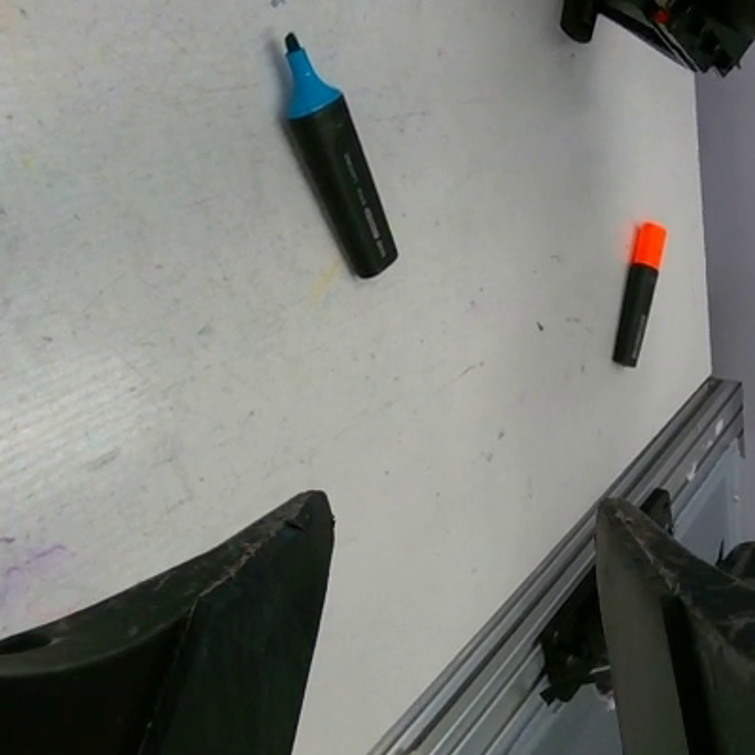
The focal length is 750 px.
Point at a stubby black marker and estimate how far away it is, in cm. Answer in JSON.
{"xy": [322, 133], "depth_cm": 29.1}
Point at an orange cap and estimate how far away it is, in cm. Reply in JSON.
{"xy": [649, 233], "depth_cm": 54.3}
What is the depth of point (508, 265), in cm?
42.7
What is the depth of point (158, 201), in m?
0.26
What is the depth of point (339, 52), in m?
0.31
